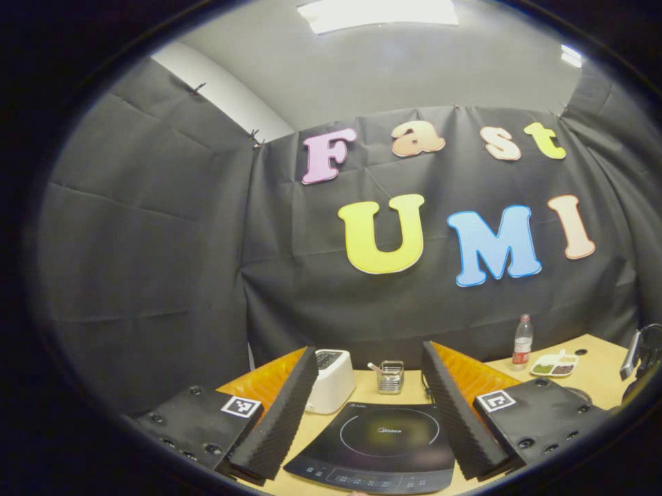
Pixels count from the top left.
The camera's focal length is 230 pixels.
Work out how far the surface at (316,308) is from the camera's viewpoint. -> Roughly 89 centimetres from the viewpoint.
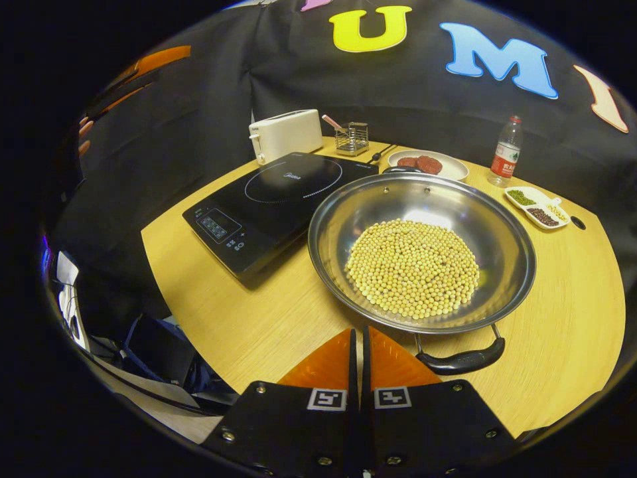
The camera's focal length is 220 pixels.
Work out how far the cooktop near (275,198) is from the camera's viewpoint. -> Roughly 35 centimetres from the viewpoint.
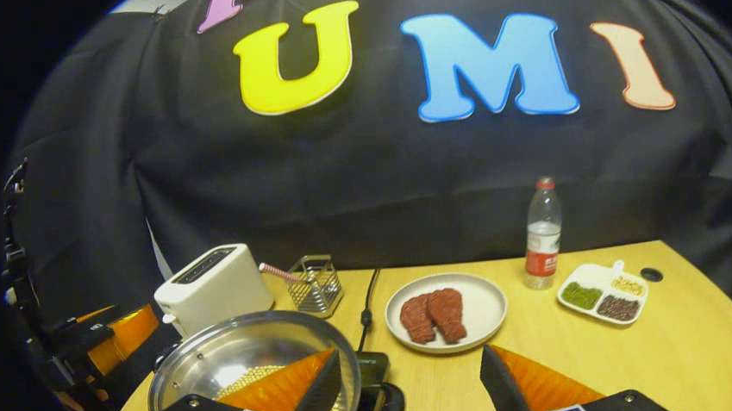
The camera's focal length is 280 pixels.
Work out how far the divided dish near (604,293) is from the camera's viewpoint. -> Roughly 32 centimetres from the viewpoint.
